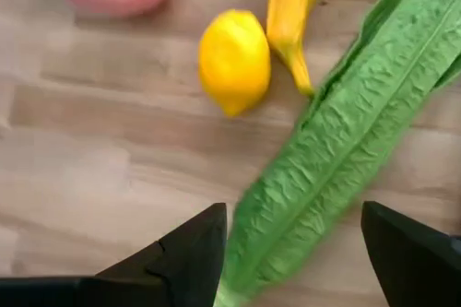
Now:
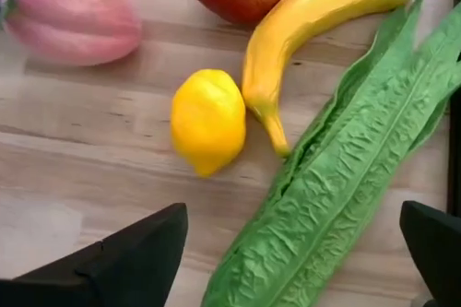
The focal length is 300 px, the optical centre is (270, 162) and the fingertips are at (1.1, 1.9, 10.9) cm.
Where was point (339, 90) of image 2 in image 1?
[366, 27]
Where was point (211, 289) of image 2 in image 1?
[237, 215]
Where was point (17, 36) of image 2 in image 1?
out of view
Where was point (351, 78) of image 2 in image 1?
[380, 14]
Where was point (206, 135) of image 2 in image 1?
[231, 74]
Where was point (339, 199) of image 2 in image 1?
[356, 132]
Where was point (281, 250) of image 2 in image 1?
[299, 179]
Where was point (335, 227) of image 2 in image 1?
[352, 159]
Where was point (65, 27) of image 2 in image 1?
out of view
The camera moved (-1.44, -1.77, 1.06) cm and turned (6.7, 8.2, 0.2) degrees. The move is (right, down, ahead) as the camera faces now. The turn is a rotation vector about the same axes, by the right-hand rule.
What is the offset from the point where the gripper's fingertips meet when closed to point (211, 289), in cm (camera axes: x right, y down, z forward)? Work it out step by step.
Same point in image 1: (237, 215)
Lens distortion: small
Corrected for the turn = (237, 215) rotated by (-6.7, -8.2, -0.2) degrees = (191, 254)
Shift in y = 254 − 289 = -35 px
Pixels from centre = 254 − 162 = 92 px
Depth = (focal length × move down − pixels from centre × move ahead) / shift = (300 × (-1.77) − 92 × 1.06) / (-35) = (-531 − 97.52) / (-35) = -628.52 / (-35) = 18.0 cm
Right of the camera = (x − centre x) × depth / focal length = (211 − 270) × 18.0 / 300 = -3.5 cm
Down from the camera = (y − centre y) × depth / focal length = (289 − 162) × 18.0 / 300 = 7.6 cm
From the fingertips = (right, down, depth) − fingertips = (-3.5, 7.6, 18.0) − (1.1, 1.9, 10.9) = (-4.6, 5.7, 7.1) cm
Would closing now pinch that exact spot? no
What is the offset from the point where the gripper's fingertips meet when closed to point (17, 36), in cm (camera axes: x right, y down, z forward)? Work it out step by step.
Same point in image 1: out of view, so can't triangulate
Depth ≈ 18.5 cm
Right of the camera ≈ -15.8 cm
Down from the camera ≈ -7.9 cm
From the fingertips = (right, down, depth) − fingertips = (-15.8, -7.9, 18.5) − (1.1, 1.9, 10.9) = (-16.9, -9.8, 7.6) cm
Would closing now pinch that exact spot? no
